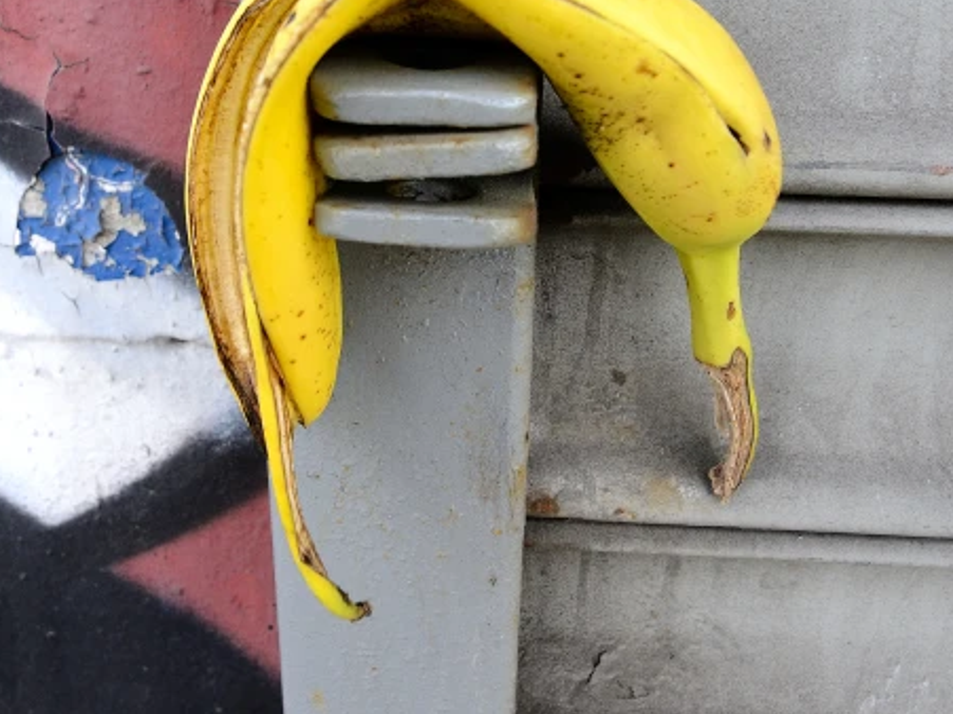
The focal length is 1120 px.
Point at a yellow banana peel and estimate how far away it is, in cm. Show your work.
Position in the image: (592, 64)
Edge pixels: (193, 222), (751, 70)
Size in the image = sqrt((751 - 193)^2 + (222 - 70)^2) = 578 px
True size: about 11.3 cm
Distance from the camera = focal length * true size / size in the image = 1120 * 11.3 / 578 = 21.9 cm
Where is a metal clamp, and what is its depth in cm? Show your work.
Position in the image: (432, 159)
Edge pixels: (313, 104), (531, 180)
Size in the image = sqrt((531 - 313)^2 + (180 - 104)^2) = 231 px
True size: about 4.5 cm
Distance from the camera = focal length * true size / size in the image = 1120 * 4.5 / 231 = 21.8 cm
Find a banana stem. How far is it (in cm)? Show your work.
Position in the image: (723, 358)
Edge pixels: (711, 250), (738, 486)
Size in the image = sqrt((738 - 711)^2 + (486 - 250)^2) = 238 px
True size: about 5.9 cm
Distance from the camera = focal length * true size / size in the image = 1120 * 5.9 / 238 = 27.8 cm
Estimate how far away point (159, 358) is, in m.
0.357
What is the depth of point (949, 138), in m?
0.287
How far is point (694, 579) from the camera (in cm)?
33.4
